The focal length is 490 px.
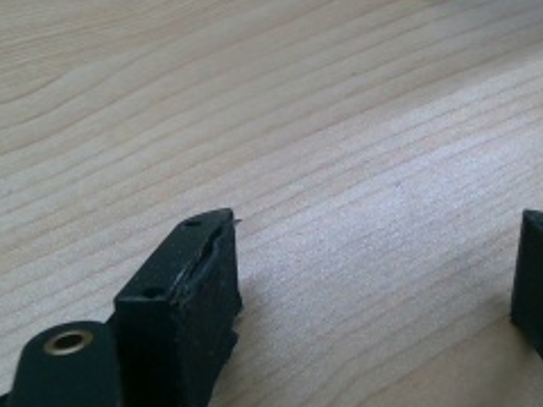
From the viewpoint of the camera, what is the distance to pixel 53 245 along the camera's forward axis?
0.121 metres

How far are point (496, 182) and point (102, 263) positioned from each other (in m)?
0.097

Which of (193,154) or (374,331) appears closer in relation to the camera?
(374,331)

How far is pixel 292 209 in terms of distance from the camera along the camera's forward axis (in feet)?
0.393

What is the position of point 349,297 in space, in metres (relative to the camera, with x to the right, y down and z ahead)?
(0.017, 0.021, 0.106)

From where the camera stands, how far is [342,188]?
12.1cm

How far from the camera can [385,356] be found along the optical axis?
9.9 cm

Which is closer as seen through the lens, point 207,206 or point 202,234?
point 202,234

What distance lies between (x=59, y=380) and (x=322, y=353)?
5.4cm

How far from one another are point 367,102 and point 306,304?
0.199ft

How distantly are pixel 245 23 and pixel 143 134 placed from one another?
50 millimetres

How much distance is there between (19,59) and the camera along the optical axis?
6.17 inches

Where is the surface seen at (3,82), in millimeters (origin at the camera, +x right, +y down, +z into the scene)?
(-77, -35, 152)

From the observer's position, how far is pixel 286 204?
0.396 ft

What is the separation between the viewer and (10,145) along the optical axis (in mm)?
139

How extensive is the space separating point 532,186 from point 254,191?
0.070m

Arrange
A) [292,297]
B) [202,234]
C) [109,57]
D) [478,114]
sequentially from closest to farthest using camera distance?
1. [202,234]
2. [292,297]
3. [478,114]
4. [109,57]

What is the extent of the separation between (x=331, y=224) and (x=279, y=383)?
1.50 inches

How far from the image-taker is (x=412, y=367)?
0.318ft

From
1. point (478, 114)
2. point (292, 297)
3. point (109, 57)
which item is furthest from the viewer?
point (109, 57)

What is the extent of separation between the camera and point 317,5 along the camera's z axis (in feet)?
0.521

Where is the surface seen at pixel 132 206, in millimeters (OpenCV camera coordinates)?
(-33, 1, 125)

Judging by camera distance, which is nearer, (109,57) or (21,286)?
(21,286)
